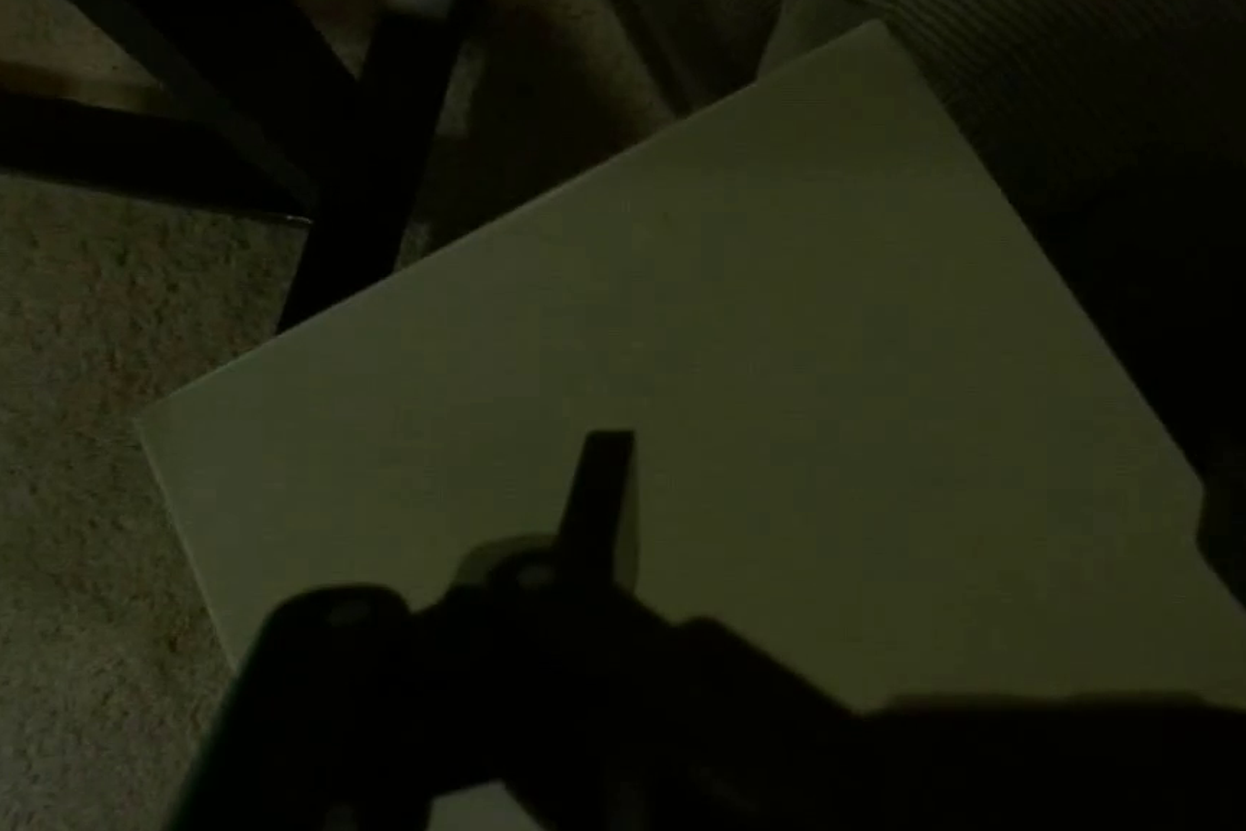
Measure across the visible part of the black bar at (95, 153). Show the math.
Real size ≈ 7.9 cm
Edge pixels: (90, 186), (104, 109)
Size in the image = √((104 - 90)² + (186 - 109)²) = 78 px
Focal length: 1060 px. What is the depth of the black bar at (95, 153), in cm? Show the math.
Distance from the camera = focal length · real size / size in the image = 1060 · 7.9 / 78 = 107.4 cm
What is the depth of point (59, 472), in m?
1.065
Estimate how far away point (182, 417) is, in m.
0.313
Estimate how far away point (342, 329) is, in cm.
31.6
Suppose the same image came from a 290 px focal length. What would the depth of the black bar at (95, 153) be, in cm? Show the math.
Distance from the camera = focal length · real size / size in the image = 290 · 7.9 / 78 = 29.4 cm
